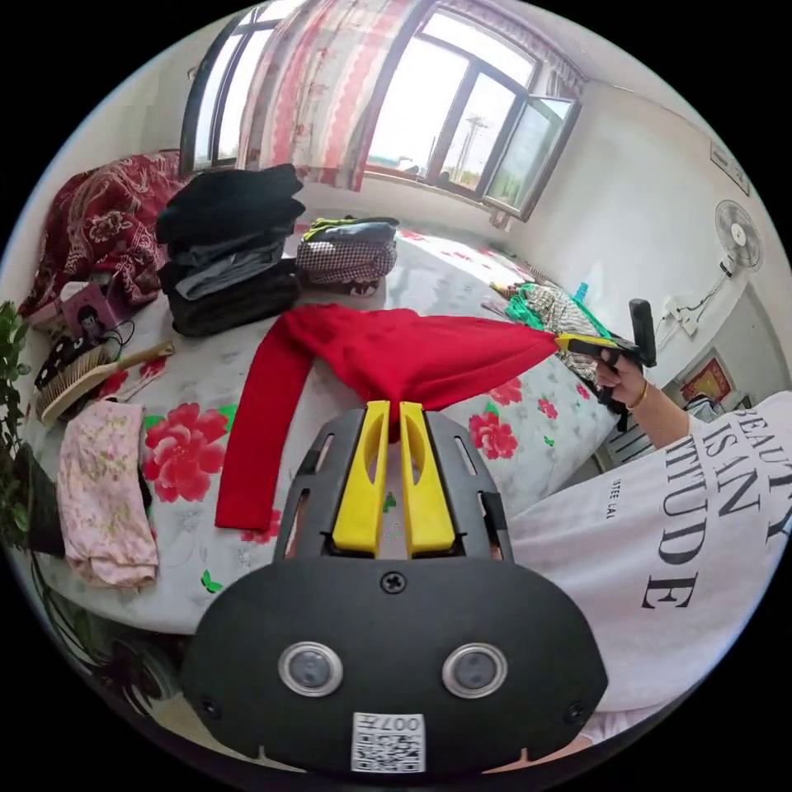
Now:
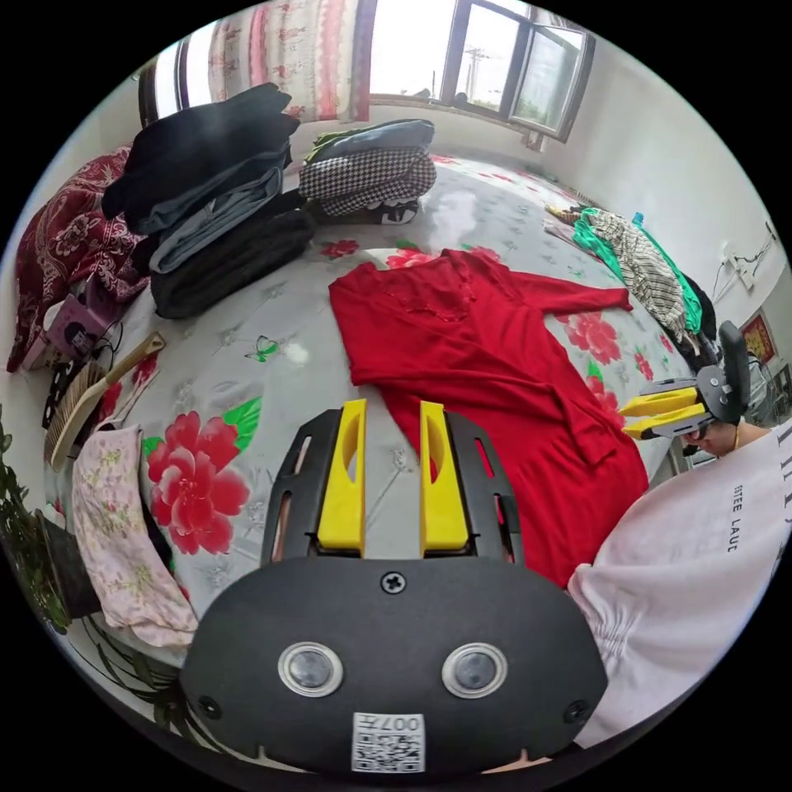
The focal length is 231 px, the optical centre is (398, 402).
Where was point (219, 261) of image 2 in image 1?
[230, 301]
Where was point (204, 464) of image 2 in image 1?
[197, 438]
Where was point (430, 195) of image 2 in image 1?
[391, 274]
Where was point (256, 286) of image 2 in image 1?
[252, 326]
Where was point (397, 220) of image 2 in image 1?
[361, 293]
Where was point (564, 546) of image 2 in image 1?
hidden
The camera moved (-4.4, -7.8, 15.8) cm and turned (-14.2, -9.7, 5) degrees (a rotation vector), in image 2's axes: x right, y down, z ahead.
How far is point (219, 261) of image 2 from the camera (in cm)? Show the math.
Same point in image 1: (230, 301)
Lens distortion: too large to triangulate
Depth by eye ~ 31.5 cm
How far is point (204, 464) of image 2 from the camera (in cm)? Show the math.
Same point in image 1: (197, 438)
Lens distortion: too large to triangulate
Depth by eye ~ 23.9 cm
